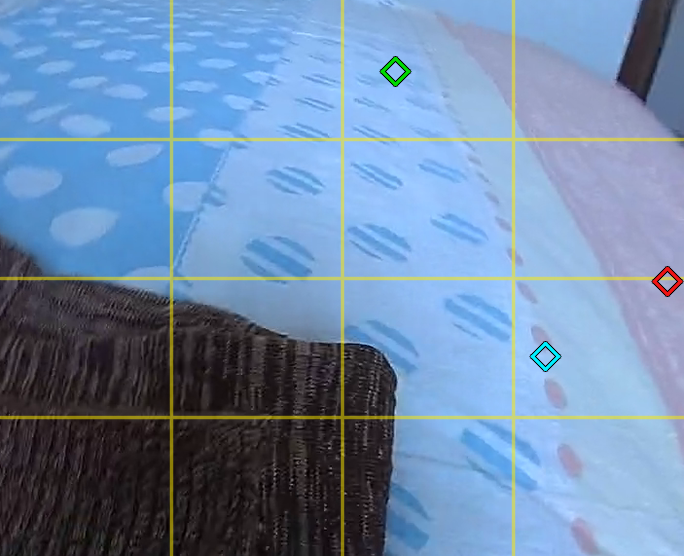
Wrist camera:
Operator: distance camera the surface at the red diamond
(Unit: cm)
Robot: 35.0 cm
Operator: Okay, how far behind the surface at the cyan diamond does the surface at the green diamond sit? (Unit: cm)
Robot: 32.9 cm
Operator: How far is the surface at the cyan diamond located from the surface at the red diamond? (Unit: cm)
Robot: 16.7 cm
